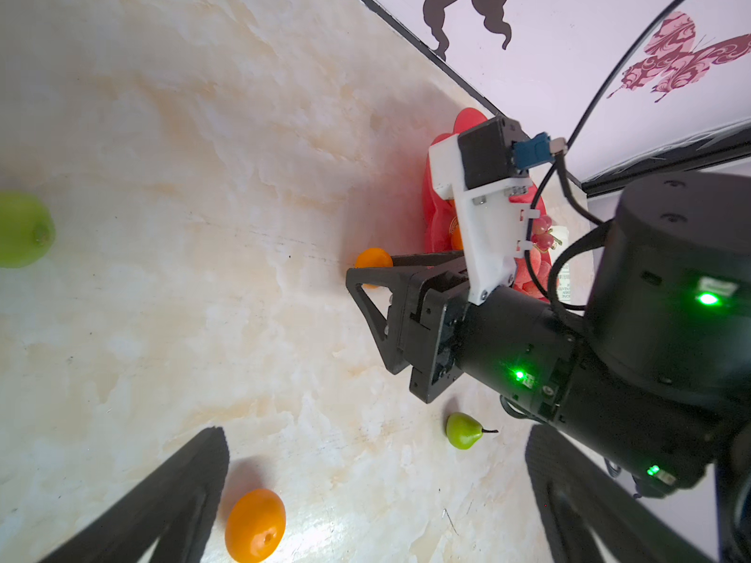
[request] Nudge the orange at (x=254, y=532) a little leftward in the picture: are the green pear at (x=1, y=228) and the orange at (x=254, y=532) then closer together or further apart?
[reply] Closer together.
[request] To push the orange at (x=254, y=532) toward the green pear, should I put my hand on the left or right side of the orange at (x=254, y=532), as seen from the camera?
[reply] Right.
